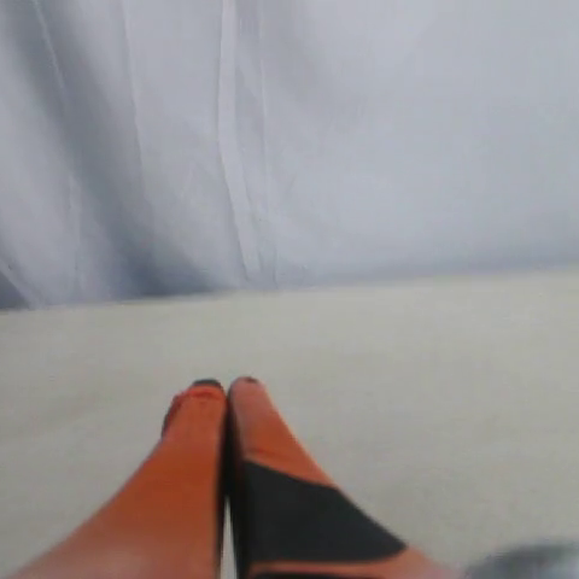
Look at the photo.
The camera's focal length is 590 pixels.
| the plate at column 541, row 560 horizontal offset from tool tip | Right by 188 millimeters. |
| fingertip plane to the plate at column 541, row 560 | 168 millimeters. |
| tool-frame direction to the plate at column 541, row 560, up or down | Down. |
